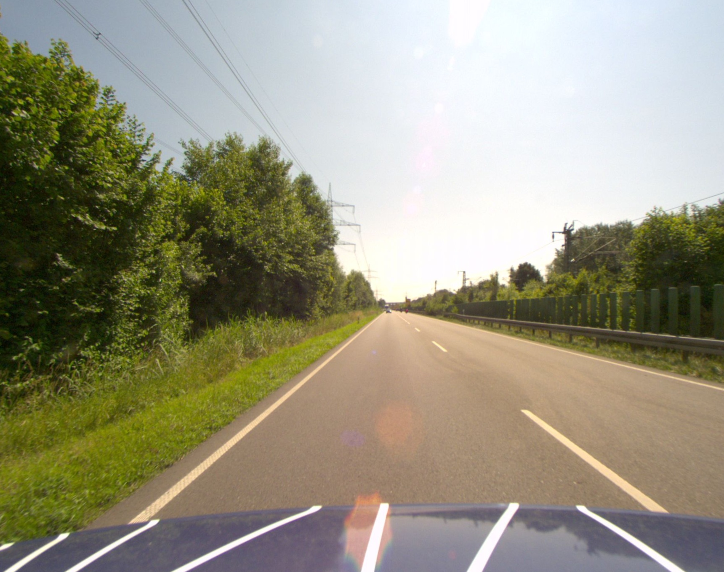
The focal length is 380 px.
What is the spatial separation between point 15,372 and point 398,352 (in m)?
10.4

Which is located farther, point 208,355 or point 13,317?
point 208,355

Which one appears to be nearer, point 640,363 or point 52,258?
point 52,258

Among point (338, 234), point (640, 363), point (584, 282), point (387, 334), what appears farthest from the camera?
point (338, 234)

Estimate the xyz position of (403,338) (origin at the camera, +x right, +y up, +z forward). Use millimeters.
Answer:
(2318, -2866, 20404)

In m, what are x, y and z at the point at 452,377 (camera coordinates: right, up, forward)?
(2.18, -2.19, 8.92)

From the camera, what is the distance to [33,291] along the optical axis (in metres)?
7.11

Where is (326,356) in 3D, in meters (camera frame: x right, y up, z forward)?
(-1.23, -2.51, 13.52)

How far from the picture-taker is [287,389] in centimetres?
822

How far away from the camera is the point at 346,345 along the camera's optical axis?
1709 centimetres

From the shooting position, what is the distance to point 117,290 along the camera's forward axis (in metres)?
9.56

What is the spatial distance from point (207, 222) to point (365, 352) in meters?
8.33

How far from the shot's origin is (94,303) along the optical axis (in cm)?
896

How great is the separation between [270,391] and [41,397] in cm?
428

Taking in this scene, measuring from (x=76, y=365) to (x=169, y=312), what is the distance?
409cm

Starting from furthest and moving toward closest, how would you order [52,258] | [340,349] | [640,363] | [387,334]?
[387,334] → [340,349] → [640,363] → [52,258]

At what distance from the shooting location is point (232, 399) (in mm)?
6903

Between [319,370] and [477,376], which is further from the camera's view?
[319,370]

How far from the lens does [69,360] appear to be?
26.0 ft

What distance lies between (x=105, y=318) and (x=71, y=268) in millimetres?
1236

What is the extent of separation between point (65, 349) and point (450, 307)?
54.4m

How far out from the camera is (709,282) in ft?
40.1

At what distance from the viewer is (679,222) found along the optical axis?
13.3m
